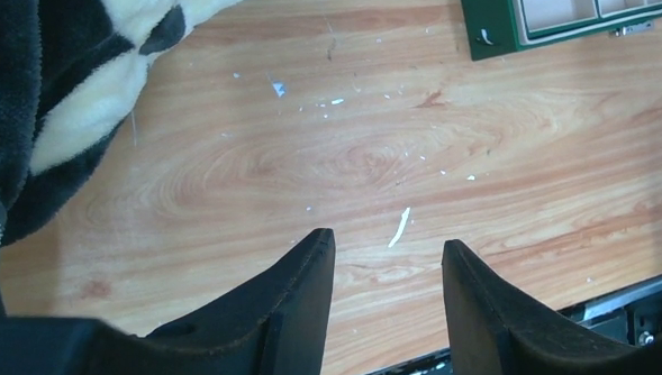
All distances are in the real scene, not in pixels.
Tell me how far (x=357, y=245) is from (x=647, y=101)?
0.309 meters

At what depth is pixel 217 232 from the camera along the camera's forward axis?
338 millimetres

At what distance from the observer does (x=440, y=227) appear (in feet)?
1.249

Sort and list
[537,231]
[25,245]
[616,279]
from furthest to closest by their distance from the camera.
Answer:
[616,279] → [537,231] → [25,245]

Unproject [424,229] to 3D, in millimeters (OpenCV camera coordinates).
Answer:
(74, 33, 377)

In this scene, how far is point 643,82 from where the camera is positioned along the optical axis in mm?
417

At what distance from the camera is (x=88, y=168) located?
23.8 centimetres

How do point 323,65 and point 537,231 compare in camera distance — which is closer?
point 323,65

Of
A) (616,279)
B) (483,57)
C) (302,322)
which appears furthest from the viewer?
(616,279)

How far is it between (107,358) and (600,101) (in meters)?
0.458

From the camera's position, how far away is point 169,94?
320 mm

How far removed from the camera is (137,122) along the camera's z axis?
31.8cm

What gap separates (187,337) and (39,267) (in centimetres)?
29.0

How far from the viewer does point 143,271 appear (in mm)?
329

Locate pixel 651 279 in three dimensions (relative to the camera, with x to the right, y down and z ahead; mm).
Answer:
(322, 93, 451)

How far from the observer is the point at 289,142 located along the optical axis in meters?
0.343

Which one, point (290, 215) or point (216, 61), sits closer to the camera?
point (216, 61)

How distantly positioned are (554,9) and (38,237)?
0.374 m

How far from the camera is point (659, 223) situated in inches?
17.43

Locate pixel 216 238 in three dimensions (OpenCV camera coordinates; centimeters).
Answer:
(-7.6, 3.4, 33.8)

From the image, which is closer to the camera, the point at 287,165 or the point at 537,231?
the point at 287,165

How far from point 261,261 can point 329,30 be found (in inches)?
6.61

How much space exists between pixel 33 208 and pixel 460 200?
11.07 inches
